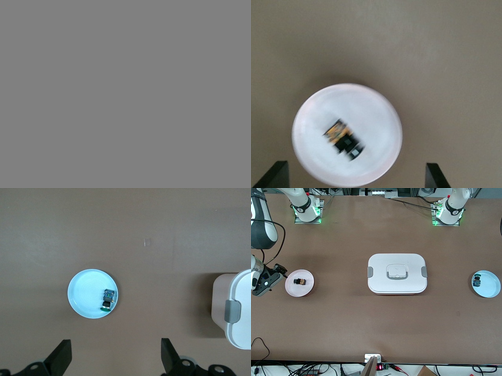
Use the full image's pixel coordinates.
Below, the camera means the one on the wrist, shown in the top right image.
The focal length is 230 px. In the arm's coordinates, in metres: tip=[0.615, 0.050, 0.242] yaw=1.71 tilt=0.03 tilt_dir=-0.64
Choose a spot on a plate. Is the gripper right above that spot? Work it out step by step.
Plate: pixel (374, 118)
Where the gripper would land: (369, 99)
Error right in the picture ≈ 0.007 m
Error up in the picture ≈ -0.033 m
Picture right, in the arm's axes = (cos(yaw), sin(yaw)) = (cos(1.71), sin(1.71)) = (-0.139, 0.990)
Picture up, in the arm's axes = (-sin(yaw), cos(yaw)) = (-0.990, -0.139)
Move = error right × picture right + error up × picture up = 0.007 × (-0.139, 0.990) + (-0.033) × (-0.990, -0.139) = (0.032, 0.012) m
New position = tip + move = (0.615, 0.050) + (0.032, 0.012) = (0.647, 0.062) m
Length of the move = √(0.032² + 0.012²) = 0.034 m
Lined up (within 0.02 m)? 0.034 ≥ 0.02, so no
